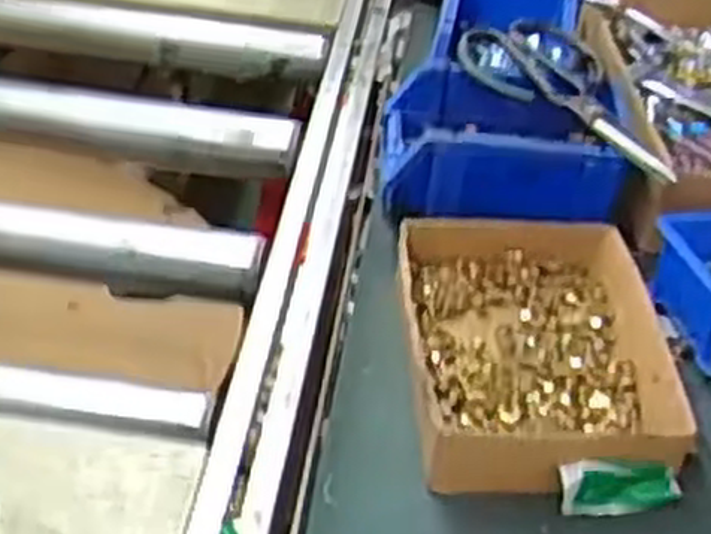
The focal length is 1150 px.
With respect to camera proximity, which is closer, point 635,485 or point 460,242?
point 635,485

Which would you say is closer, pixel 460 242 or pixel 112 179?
pixel 460 242

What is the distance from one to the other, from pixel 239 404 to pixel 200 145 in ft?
0.95

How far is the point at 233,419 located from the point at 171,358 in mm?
311

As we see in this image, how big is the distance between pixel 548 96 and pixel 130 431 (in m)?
0.35

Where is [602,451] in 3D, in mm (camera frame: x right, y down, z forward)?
(124, 92, 579)

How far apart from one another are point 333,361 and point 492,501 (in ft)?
0.42

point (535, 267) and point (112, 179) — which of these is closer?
point (535, 267)

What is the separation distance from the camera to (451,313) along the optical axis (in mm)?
678

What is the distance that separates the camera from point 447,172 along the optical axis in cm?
71.6

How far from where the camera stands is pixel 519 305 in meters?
0.69

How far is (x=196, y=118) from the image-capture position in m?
0.91

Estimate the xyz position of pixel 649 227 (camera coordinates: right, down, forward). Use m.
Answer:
(0.187, -0.025, 0.732)

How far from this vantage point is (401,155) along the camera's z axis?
74.3 cm

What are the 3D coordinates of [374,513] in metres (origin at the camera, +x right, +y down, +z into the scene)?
(0.009, 0.120, 0.562)

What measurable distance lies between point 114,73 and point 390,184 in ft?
2.32

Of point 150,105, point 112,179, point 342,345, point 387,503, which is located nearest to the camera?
point 387,503

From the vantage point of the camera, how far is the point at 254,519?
22.98 inches

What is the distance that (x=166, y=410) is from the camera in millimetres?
661

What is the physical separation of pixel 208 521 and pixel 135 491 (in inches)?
1.66

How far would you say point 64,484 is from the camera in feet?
1.93

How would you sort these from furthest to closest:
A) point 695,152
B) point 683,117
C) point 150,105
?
1. point 150,105
2. point 683,117
3. point 695,152

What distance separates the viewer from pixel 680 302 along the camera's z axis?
674 mm
